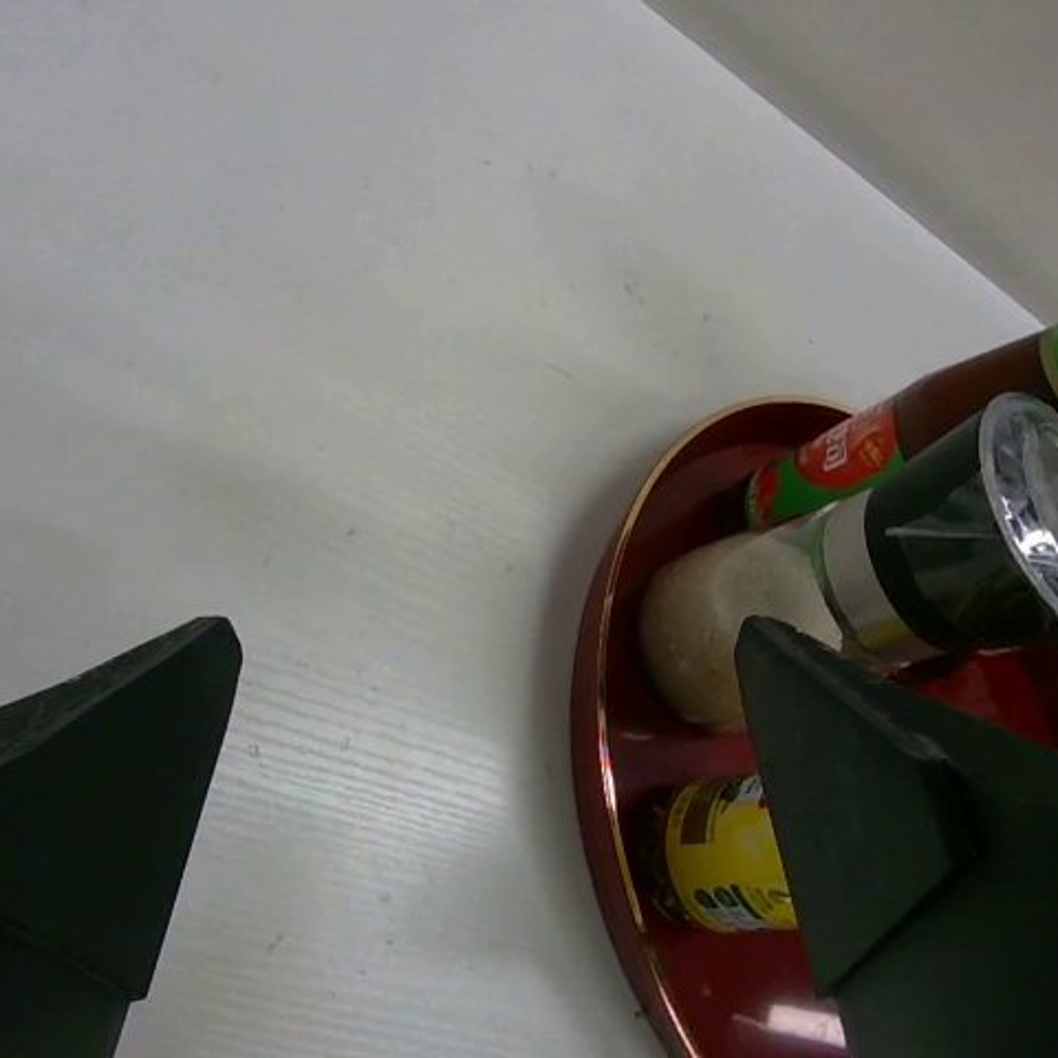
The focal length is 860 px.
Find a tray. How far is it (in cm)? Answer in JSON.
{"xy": [719, 997], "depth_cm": 25.9}
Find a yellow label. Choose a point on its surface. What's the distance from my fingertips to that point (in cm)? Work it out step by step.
Where the fingertips would meet: at (483, 637), depth ≈ 14.9 cm
Yellow label: at (719, 843), depth ≈ 23.4 cm
Ahead = object depth − fingertip depth = 23.4 − 14.9 = 8.5 cm
Right of the fingertips ≈ 6.2 cm
Down from the fingertips ≈ 6.6 cm
Distance = √(ahead² + right² + down²) = √(8.5² + 6.2² + 6.6²) = 12.4 cm
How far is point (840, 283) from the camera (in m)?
0.464
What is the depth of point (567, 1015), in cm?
23.6
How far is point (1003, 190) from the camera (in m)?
0.558
